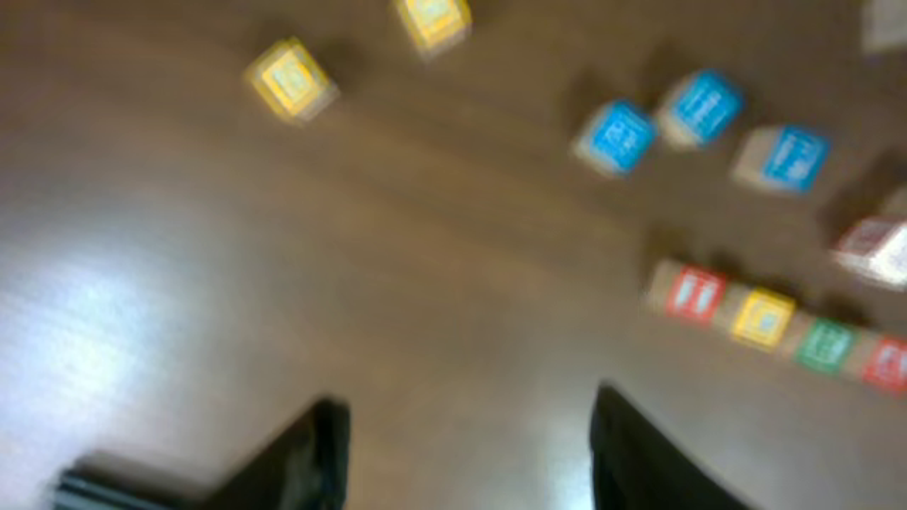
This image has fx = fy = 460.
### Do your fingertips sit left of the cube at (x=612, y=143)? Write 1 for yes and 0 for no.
1

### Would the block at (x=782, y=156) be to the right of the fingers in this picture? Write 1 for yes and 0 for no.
1

